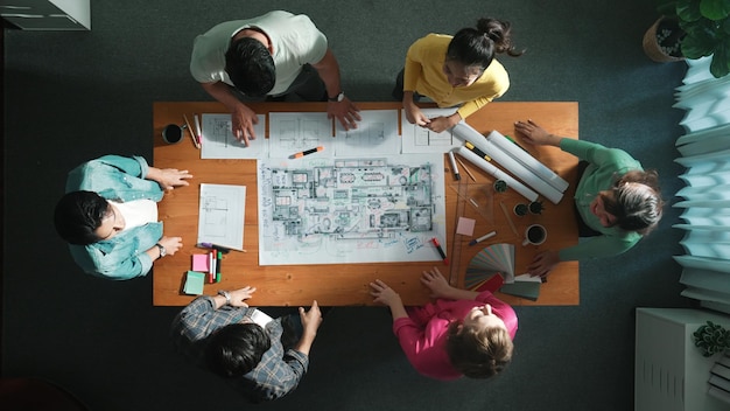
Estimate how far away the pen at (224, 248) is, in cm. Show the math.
Edges: (196, 244), (246, 251)
Physical size across the line of sight ~ 20.6 cm
Size in the image = sqrt((246 - 196)**2 + (251 - 244)**2) = 50 px
Focal length ~ 470 px
Distance = focal length * physical size / size in the image = 470 * 20.6 / 50 = 193.6 cm
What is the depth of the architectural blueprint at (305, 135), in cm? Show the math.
Edges: (268, 135), (333, 136)
Physical size across the line of sight ~ 26.8 cm
Size in the image = sqrt((333 - 268)**2 + (136 - 135)**2) = 65 px
Distance = focal length * physical size / size in the image = 470 * 26.8 / 65 = 193.8 cm
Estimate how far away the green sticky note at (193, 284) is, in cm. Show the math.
Edges: (195, 271), (191, 295)
Physical size across the line of sight ~ 9.8 cm
Size in the image = sqrt((195 - 191)**2 + (295 - 271)**2) = 24 px
Distance = focal length * physical size / size in the image = 470 * 9.8 / 24 = 191.9 cm
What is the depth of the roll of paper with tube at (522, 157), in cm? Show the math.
Edges: (490, 132), (566, 189)
Physical size across the line of sight ~ 39.4 cm
Size in the image = sqrt((566 - 490)**2 + (189 - 132)**2) = 95 px
Distance = focal length * physical size / size in the image = 470 * 39.4 / 95 = 194.9 cm
